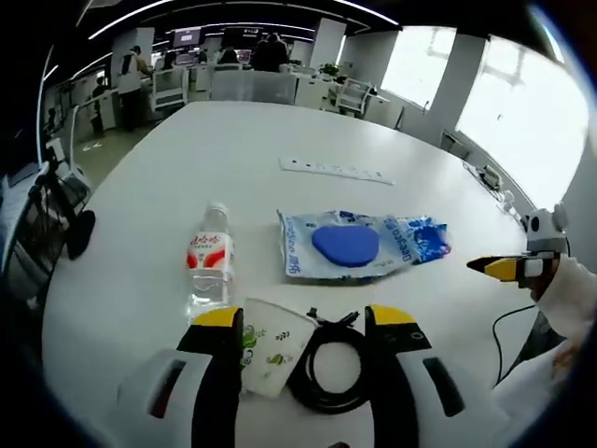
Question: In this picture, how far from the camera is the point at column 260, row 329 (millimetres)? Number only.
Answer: 141

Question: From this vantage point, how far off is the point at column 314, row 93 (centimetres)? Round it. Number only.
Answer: 259

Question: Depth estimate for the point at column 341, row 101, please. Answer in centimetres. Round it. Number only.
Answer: 276

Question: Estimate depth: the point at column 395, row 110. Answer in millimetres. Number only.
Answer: 2910

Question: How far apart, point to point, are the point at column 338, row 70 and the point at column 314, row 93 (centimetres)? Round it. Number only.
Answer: 91

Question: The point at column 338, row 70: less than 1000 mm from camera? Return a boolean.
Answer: False

